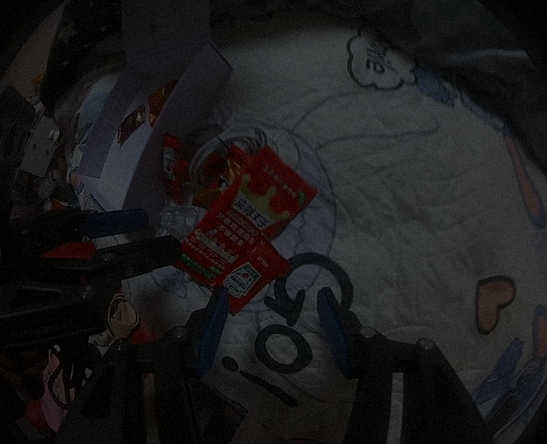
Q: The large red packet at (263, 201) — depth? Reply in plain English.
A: Estimated at 15.9 cm.
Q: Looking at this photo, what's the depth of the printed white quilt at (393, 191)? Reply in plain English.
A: The printed white quilt at (393, 191) sits about 14.5 cm away.
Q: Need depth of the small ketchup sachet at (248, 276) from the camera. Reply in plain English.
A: About 16.5 cm from the camera.
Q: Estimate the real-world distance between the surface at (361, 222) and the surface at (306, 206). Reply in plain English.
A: It's about 4.6 cm.
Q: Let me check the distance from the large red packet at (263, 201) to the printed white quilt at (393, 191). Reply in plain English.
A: About 10.4 cm.
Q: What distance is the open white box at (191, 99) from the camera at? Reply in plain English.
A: Estimated at 18.3 cm.
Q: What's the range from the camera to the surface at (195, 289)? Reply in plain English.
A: About 18.9 cm.
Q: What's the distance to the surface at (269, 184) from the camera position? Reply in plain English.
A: Its depth is about 15.7 cm.
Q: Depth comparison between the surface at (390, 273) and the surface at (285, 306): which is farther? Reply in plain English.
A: It's the surface at (285, 306).
